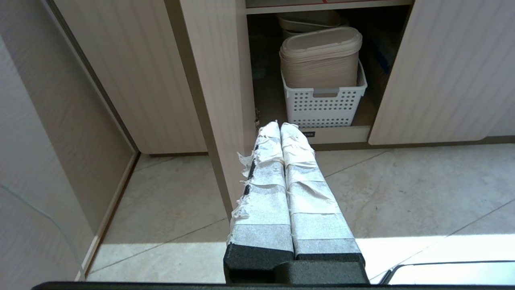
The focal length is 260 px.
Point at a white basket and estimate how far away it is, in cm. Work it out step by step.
Position in the image: (315, 112)
Edge pixels: (286, 108), (364, 91)
Apparent span = √((364 − 286)² + (108 − 91)²) = 80 px
True span ≈ 24.5 cm
Distance = focal length × true span ÷ apparent span = 260 × 24.5 ÷ 80 = 79.6 cm
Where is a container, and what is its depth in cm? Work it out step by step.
Position in the image: (319, 52)
Edge pixels: (280, 58), (357, 56)
Apparent span = √((357 − 280)² + (58 − 56)²) = 77 px
True span ≈ 22.5 cm
Distance = focal length × true span ÷ apparent span = 260 × 22.5 ÷ 77 = 76.0 cm
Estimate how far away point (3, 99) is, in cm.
48.6
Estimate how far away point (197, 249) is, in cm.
73.9
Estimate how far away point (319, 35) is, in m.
0.791
